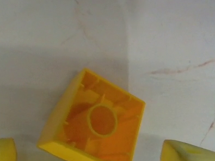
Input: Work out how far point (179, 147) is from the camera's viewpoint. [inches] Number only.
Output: 3.4
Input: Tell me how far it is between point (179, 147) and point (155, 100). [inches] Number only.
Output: 1.0
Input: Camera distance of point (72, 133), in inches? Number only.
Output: 3.3
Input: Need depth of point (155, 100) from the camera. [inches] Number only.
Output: 4.1
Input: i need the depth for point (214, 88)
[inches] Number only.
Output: 4.2
